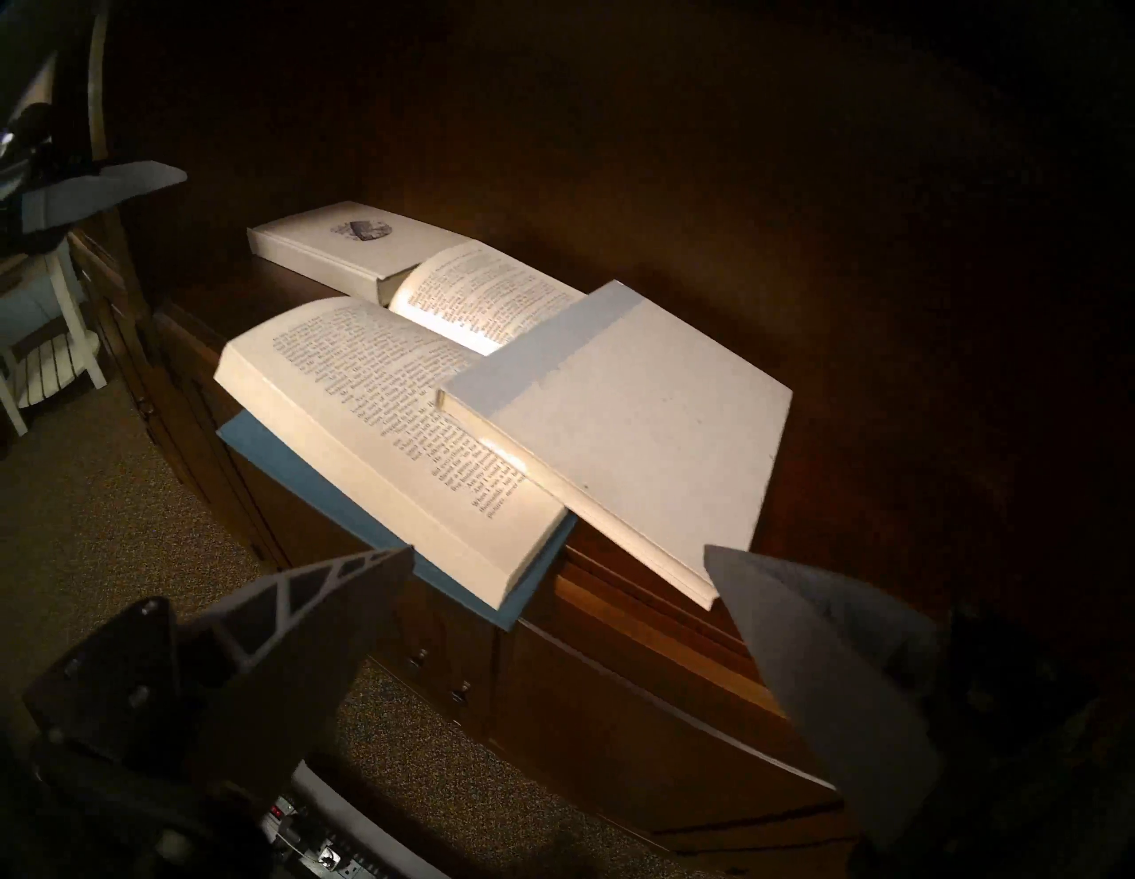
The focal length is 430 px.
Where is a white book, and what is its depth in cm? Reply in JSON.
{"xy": [644, 425], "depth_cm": 27.7}
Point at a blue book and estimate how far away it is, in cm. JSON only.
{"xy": [246, 434], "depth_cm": 27.2}
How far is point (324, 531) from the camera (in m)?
0.430
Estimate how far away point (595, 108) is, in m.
0.357
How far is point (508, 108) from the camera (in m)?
0.394
